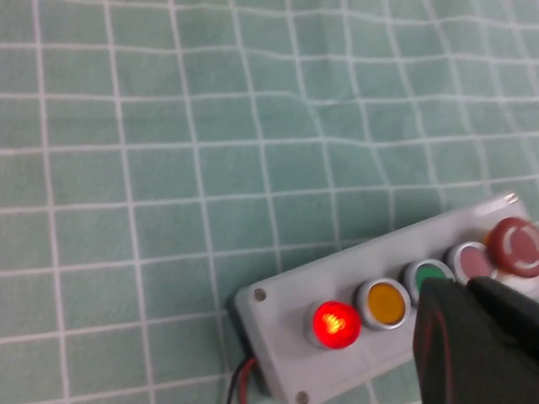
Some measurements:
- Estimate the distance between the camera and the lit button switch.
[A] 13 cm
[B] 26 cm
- B
